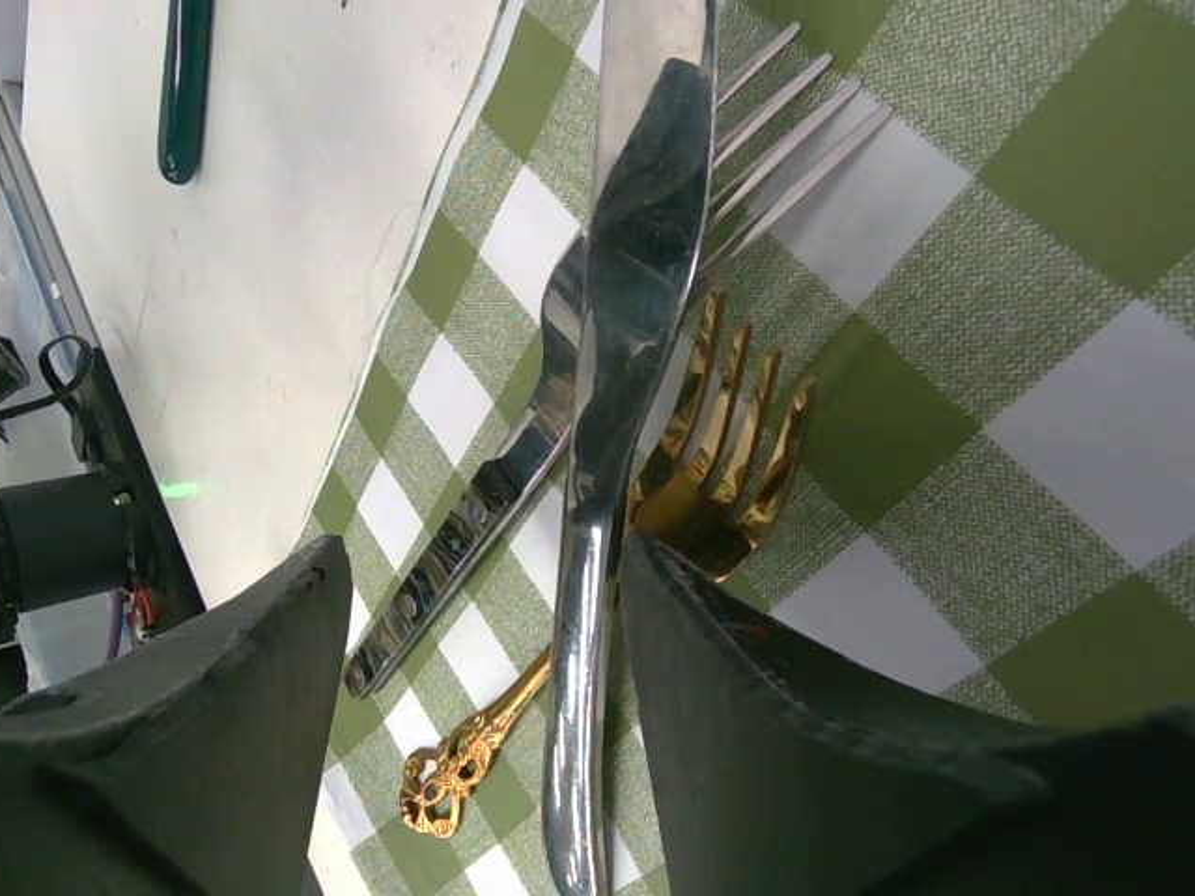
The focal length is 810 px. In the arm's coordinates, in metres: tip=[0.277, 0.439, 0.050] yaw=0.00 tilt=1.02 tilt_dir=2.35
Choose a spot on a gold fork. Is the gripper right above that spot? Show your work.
Gold fork: pixel (689, 508)
Spot straight below the gripper: (550, 532)
Gap right in the image ~ 0.024 m
Gap up in the image ~ 0.008 m
Image right, in the arm's axes = (cos(yaw), sin(yaw)) = (cos(0.00), sin(0.00)) = (1.000, 0.000)
Image up, in the arm's axes = (-sin(yaw), cos(yaw)) = (0.000, 1.000)
Move = gap right * image right + gap up * image up = 0.024 * (1.000, 0.000) + 0.008 * (0.000, 1.000) = (0.024, 0.008) m
Target = tip + move = (0.277, 0.439) + (0.024, 0.008) = (0.301, 0.447) m
Length of the move = sqrt(0.024**2 + 0.008**2) = 0.025 m
Lined up (within 0.02 m)? 0.025 >= 0.02, so no
